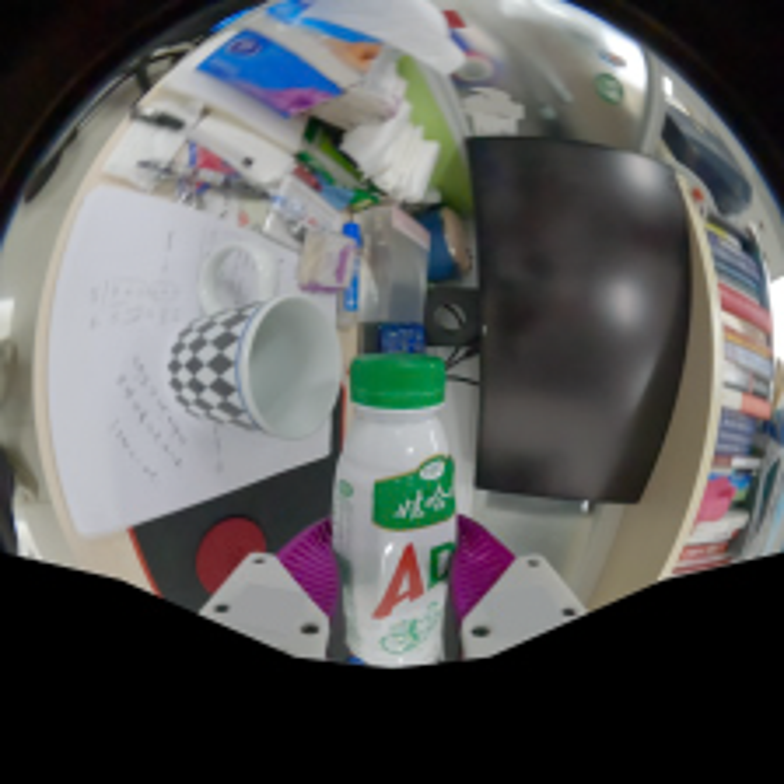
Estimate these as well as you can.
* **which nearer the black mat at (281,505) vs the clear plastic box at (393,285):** the black mat
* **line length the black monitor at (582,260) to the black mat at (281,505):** 45.8 cm
